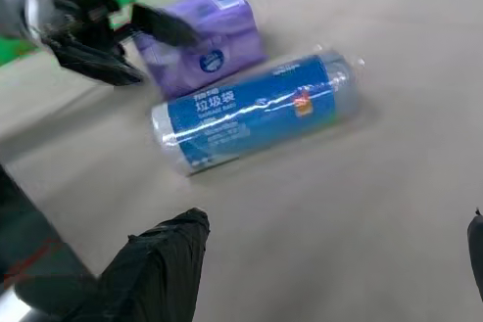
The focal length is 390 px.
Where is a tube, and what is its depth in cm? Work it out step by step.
Pixel: (254, 108)
Edge pixels: (161, 146), (354, 72)
Size in the image = sqrt((354 - 161)^2 + (146 - 72)^2) = 207 px
Physical size ≈ 15.3 cm
Depth = focal length * physical size / size in the image = 390 * 15.3 / 207 = 28.8 cm
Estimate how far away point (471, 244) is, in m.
0.101
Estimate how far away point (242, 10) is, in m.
0.379
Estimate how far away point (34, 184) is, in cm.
35.8
